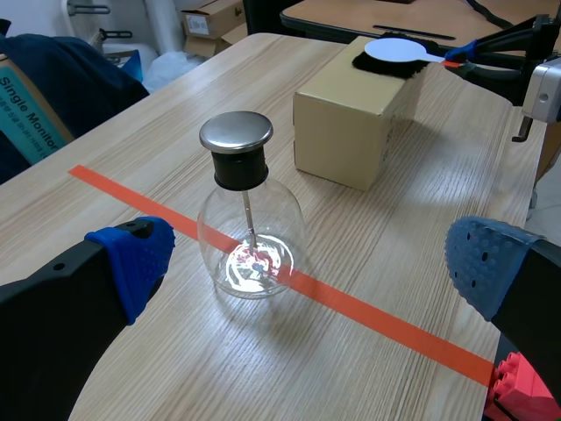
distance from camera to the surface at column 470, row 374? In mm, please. 258
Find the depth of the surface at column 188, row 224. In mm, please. 382
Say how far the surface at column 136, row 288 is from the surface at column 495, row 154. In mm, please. 466
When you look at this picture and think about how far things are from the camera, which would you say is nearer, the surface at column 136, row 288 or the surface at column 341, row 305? surface at column 136, row 288
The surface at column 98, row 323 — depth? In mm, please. 81
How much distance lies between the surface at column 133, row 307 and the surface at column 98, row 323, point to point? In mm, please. 12
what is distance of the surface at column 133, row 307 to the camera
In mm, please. 93
